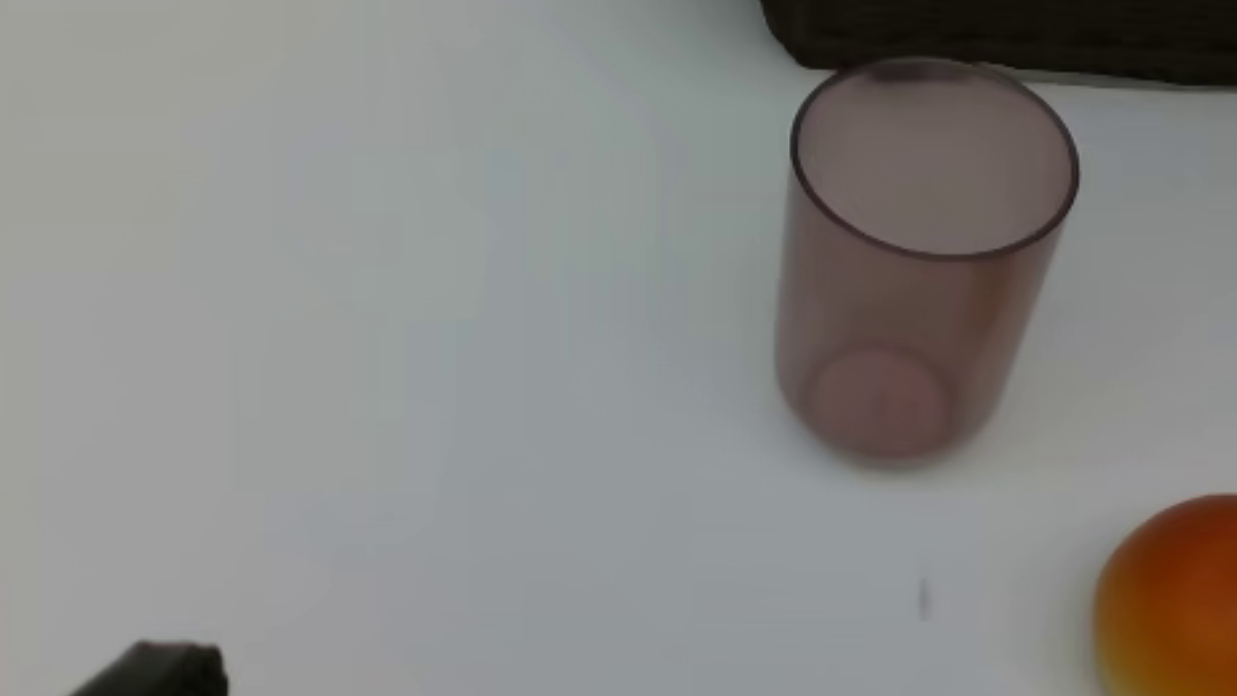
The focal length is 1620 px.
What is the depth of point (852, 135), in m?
0.42
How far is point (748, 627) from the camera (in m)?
0.42
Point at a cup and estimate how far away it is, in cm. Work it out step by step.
Location: (935, 183)
Edge pixels: (912, 462), (942, 59)
Size in pixels = √((942 − 912)² + (462 − 59)²) = 404 px
Actual size ≈ 11.0 cm
Depth = focal length × actual size ÷ size in pixels = 1620 × 11.0 ÷ 404 = 44.1 cm
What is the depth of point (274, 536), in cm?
43.5
